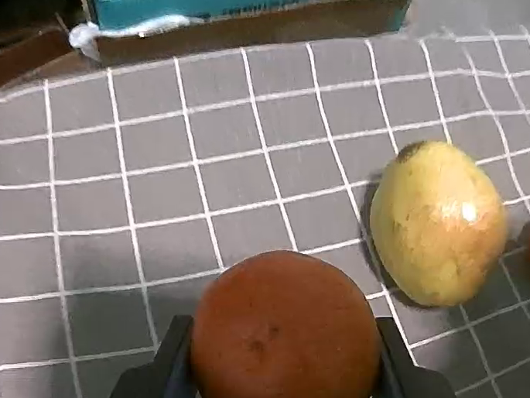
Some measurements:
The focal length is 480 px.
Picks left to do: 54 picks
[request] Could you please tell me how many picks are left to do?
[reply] 54 picks
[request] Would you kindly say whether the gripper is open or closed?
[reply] Partly open, around an object.
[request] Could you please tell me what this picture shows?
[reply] A round reddish-orange fruit sits between dark gripper fingers, with a yellow fruit nearby on a grey cloth with white grid lines.
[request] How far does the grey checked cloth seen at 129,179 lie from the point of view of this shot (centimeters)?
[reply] 25.2
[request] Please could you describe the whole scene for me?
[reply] A grey cloth with a white grid pattern covers the surface, and a yellow fruit with an orange blush rests on its right side. A round reddish-orange fruit is at the bottom between two dark gripper fingers. Along the top edge there is part of a teal and brown object, with something white near its left end.
